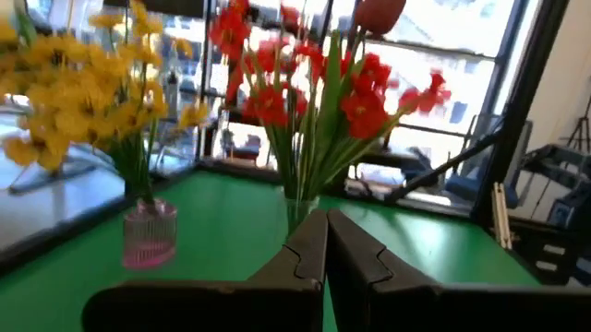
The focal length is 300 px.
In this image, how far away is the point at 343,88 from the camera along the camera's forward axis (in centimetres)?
26.3

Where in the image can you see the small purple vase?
[150,233]

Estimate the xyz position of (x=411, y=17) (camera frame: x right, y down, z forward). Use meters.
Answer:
(1.311, -1.752, 3.437)

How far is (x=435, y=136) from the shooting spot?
143.83 inches

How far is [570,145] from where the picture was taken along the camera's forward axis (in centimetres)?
314.5

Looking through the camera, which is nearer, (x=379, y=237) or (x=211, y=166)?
(x=379, y=237)

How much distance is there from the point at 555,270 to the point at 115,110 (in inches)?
37.89

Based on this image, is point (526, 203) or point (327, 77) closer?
point (327, 77)

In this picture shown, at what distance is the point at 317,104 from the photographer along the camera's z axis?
0.271 m

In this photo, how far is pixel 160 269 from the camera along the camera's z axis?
15.10 inches

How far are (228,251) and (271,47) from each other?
307mm

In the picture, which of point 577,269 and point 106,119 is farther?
point 577,269

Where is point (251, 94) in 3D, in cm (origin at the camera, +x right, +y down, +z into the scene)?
(-4.2, -6.8, 27.1)

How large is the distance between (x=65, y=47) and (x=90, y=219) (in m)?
0.293

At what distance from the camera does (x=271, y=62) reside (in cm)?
27.2

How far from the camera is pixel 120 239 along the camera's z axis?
434 millimetres

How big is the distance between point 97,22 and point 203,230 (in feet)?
1.062

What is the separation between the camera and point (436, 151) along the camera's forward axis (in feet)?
12.074
